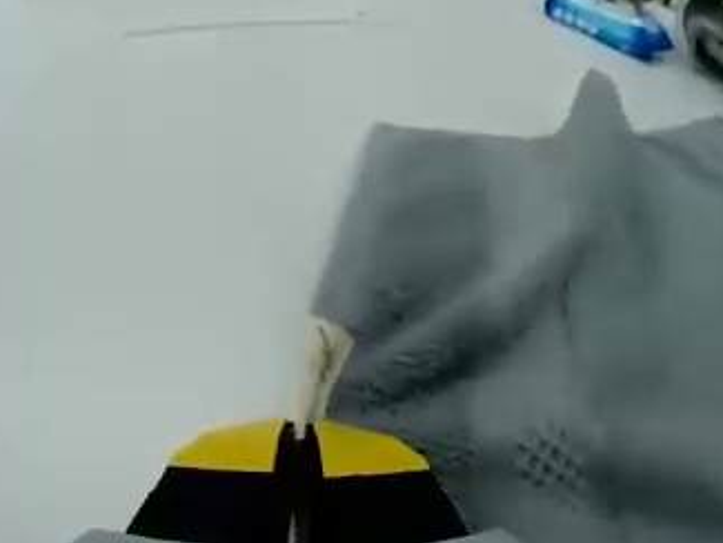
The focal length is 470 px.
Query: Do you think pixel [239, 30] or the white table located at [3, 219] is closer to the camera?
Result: the white table located at [3, 219]
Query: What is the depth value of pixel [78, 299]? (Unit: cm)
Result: approx. 16.0 cm
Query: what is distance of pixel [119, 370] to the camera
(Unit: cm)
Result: approx. 14.3 cm
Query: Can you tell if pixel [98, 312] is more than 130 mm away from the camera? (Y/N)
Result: Y
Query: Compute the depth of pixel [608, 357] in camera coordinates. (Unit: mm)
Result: approx. 151 mm
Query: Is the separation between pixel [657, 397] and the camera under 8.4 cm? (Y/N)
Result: N
